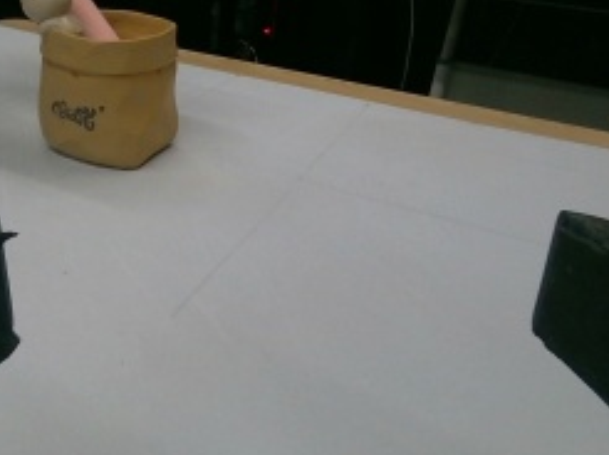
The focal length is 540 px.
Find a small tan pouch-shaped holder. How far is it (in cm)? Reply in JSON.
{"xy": [110, 80], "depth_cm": 29.1}
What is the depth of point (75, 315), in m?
0.215
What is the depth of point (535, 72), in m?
1.505
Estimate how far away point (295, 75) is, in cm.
54.1
